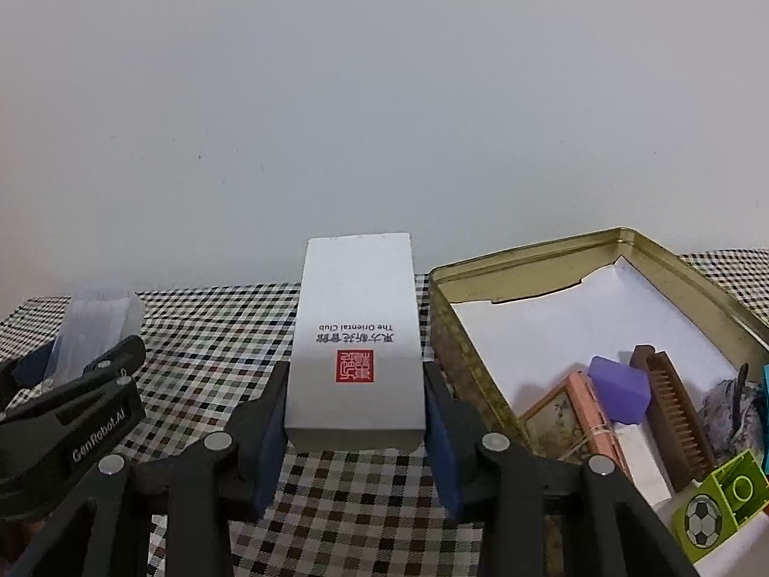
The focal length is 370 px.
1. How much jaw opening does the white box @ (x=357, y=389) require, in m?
0.041 m
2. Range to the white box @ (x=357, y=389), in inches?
4.1 in
